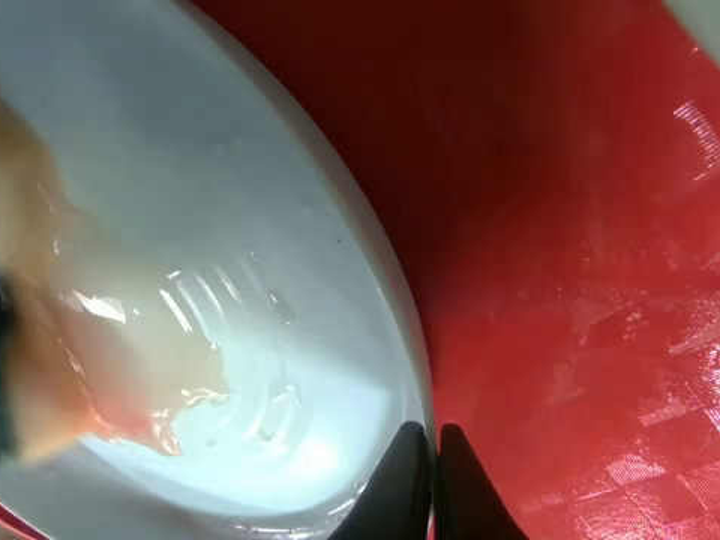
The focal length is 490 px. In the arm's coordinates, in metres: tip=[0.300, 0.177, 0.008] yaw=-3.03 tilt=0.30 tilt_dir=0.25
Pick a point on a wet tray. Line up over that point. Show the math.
Wet tray: pixel (629, 302)
Where the gripper would land: (450, 391)
Error right in the picture ≈ 0.033 m
Error up in the picture ≈ 0.031 m
Picture right, in the arm's axes = (cos(yaw), sin(yaw)) = (cos(-3.03), sin(-3.03)) = (-0.994, -0.111)
Picture up, in the arm's axes = (-sin(yaw), cos(yaw)) = (0.111, -0.994)
Move = error right × picture right + error up × picture up = 0.033 × (-0.994, -0.111) + 0.031 × (0.111, -0.994) = (-0.029, -0.034) m
Goal = tip + move = (0.300, 0.177) + (-0.029, -0.034) = (0.271, 0.143) m
Length of the move = √((-0.029)² + (-0.034)²) = 0.045 m
Lined up already (within 0.02 m)? 0.045 ≥ 0.02, so no
